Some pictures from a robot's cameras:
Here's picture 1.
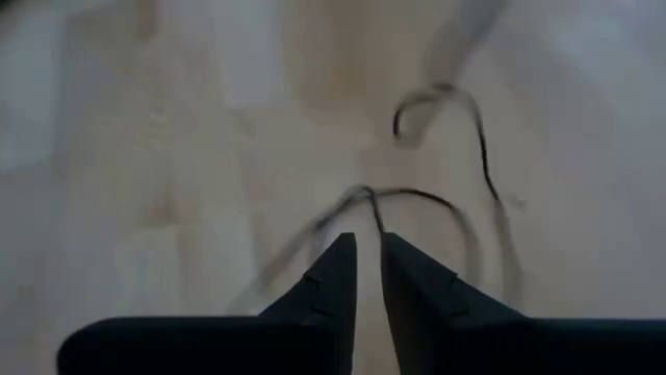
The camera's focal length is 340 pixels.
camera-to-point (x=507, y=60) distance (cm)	21.3
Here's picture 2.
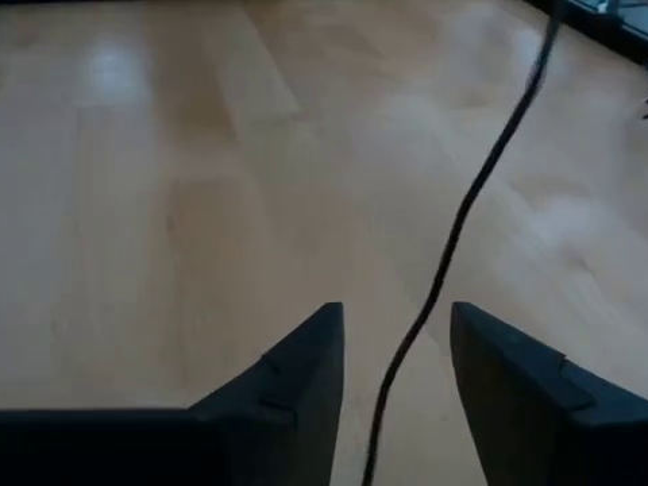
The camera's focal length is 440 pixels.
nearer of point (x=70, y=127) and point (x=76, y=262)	point (x=76, y=262)
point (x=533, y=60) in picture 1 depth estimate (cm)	21.0
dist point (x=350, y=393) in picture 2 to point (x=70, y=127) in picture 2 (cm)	22.0
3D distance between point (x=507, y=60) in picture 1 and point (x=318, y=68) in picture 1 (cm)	12.1
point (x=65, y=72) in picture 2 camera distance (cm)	30.4
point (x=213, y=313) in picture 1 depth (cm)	17.9
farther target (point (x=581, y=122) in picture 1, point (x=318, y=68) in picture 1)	point (x=318, y=68) in picture 1
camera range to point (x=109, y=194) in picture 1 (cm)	21.4
